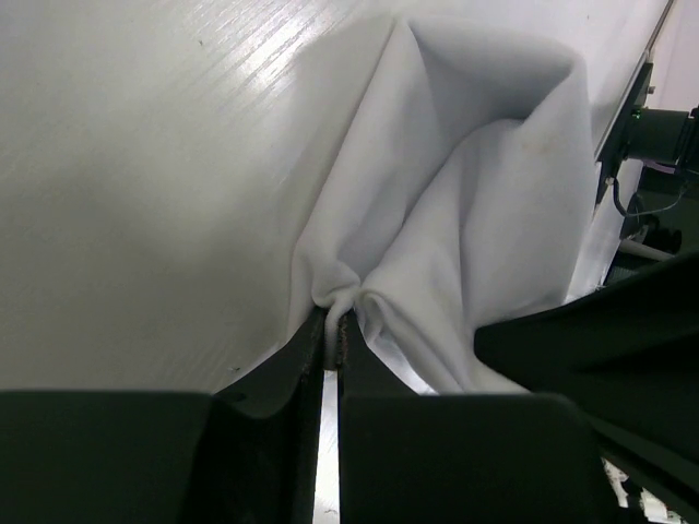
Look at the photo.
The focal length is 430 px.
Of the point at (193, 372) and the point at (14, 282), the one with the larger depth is the point at (193, 372).
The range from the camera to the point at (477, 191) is 6.3 in.
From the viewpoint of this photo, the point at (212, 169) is 4.1 in away.
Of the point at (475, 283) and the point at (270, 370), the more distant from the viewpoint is the point at (475, 283).
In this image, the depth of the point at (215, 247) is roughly 4.5 in.
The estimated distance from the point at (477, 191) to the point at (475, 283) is 1.4 in.
